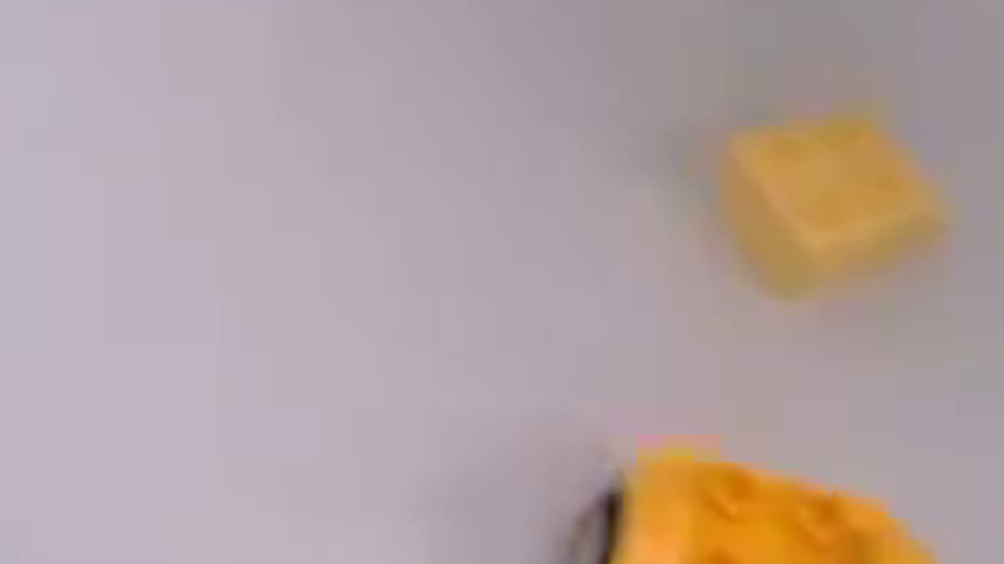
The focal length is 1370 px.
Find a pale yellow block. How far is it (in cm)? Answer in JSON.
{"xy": [830, 204], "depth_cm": 28.4}
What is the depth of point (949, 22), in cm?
35.5
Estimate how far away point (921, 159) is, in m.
0.325
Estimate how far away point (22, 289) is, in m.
0.248
